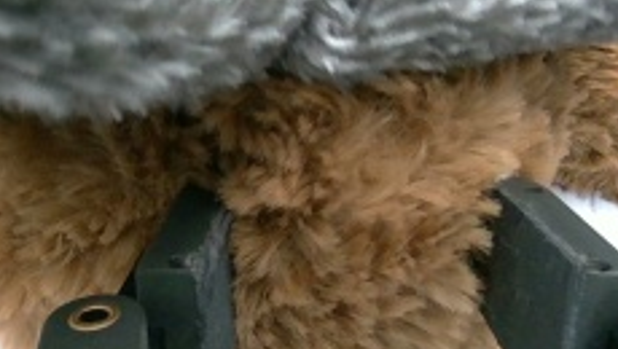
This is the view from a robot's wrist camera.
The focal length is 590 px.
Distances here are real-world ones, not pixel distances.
the spot at (141, 208)–the spot at (447, 157) distance: 47 mm.
the spot at (146, 162)–the spot at (52, 283) distance: 24 mm.
the spot at (490, 73)–the spot at (299, 130) distance: 31 mm.
depth of the spot at (141, 208): 90 mm.
